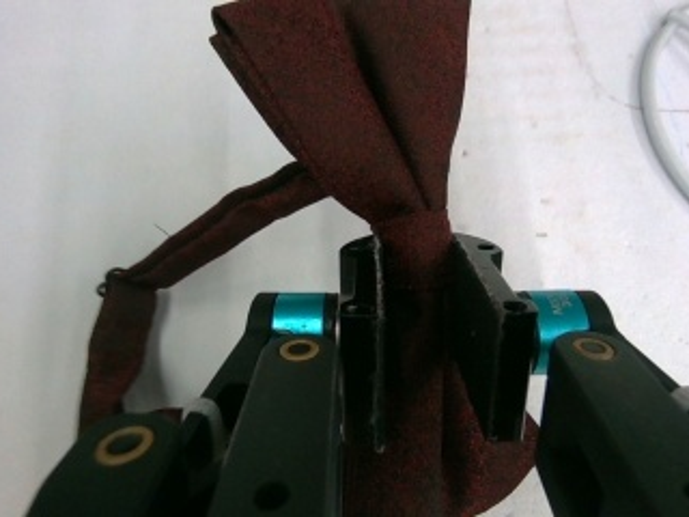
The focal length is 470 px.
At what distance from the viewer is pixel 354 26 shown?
0.301 feet

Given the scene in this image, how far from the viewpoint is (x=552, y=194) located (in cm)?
18.8

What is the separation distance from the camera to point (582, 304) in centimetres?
8.3

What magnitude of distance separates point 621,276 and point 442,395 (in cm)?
11.5

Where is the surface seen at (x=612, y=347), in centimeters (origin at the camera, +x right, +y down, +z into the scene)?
(4.1, 1.4, 6.9)

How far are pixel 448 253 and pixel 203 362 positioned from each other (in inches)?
3.79

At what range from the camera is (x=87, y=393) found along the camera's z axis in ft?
0.504

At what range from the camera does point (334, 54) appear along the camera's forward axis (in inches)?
3.58

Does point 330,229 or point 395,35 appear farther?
point 330,229

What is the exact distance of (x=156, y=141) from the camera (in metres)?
0.180

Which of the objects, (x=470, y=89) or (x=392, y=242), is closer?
(x=392, y=242)

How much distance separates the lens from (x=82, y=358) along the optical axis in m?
0.158

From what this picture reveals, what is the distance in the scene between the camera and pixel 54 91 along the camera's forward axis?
18.2 centimetres

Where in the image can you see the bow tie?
(386, 138)

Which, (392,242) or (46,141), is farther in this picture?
(46,141)

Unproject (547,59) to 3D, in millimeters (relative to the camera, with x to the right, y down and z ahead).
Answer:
(92, -90, 206)

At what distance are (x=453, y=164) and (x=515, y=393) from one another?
0.123 metres

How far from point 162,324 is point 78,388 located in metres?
0.032
